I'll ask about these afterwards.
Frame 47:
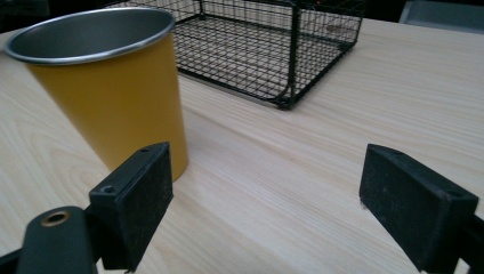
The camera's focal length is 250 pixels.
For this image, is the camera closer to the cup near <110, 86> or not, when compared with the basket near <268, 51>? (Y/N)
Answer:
Y.
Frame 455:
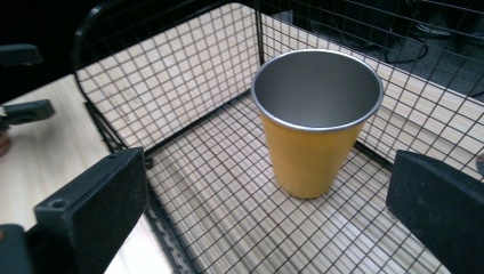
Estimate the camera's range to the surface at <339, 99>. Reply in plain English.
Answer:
It's roughly 208 mm from the lens.
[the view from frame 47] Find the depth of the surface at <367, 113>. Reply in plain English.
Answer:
The surface at <367, 113> sits about 253 mm away.
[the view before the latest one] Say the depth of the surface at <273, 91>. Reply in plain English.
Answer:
Close to 287 mm.
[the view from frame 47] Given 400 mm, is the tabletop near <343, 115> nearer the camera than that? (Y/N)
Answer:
Y.
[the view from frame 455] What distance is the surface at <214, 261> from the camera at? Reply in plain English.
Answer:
It's 212 mm away.
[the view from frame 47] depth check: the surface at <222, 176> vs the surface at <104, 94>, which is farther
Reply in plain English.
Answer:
The surface at <222, 176>, it's more distant.
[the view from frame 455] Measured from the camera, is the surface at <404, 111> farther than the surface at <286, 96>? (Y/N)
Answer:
Y.
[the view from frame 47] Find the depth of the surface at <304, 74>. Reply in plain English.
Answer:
The depth is 315 mm.
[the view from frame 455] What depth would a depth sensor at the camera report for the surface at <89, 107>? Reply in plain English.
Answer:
222 mm, roughly.
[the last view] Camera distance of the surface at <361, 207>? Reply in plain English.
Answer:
That's 225 mm.
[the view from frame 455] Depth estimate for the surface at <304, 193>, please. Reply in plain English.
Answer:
221 mm.
